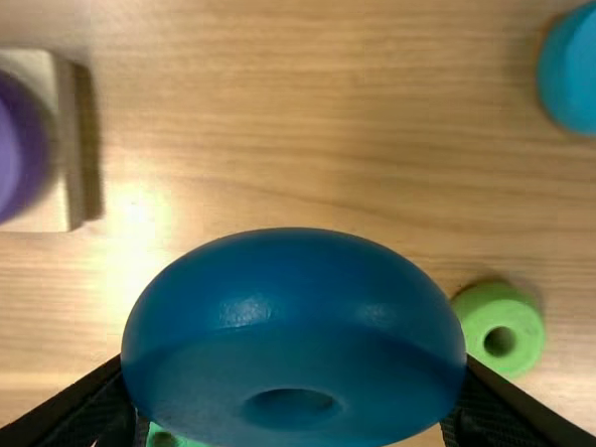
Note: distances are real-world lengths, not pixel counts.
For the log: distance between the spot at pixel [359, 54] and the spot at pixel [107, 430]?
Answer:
18.3 centimeters
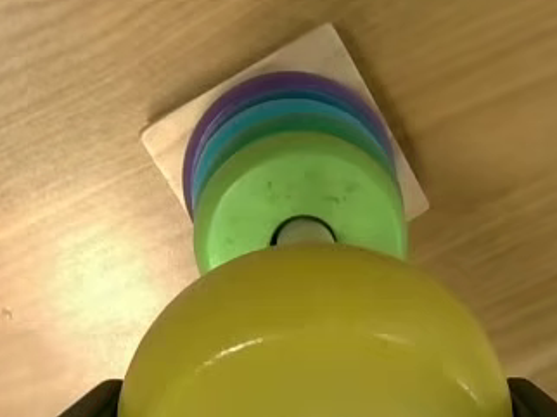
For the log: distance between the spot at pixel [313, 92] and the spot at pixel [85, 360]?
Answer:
15.7 centimeters
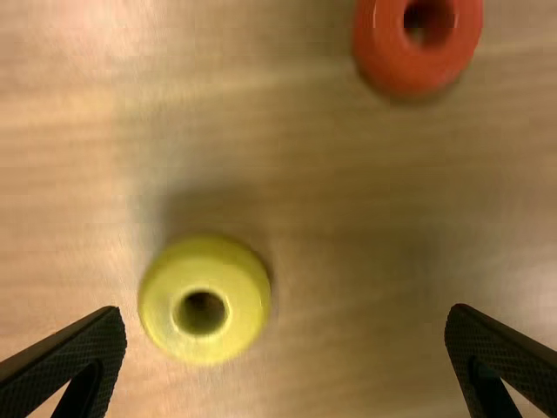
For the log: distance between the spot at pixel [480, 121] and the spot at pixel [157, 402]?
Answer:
17.8 centimeters
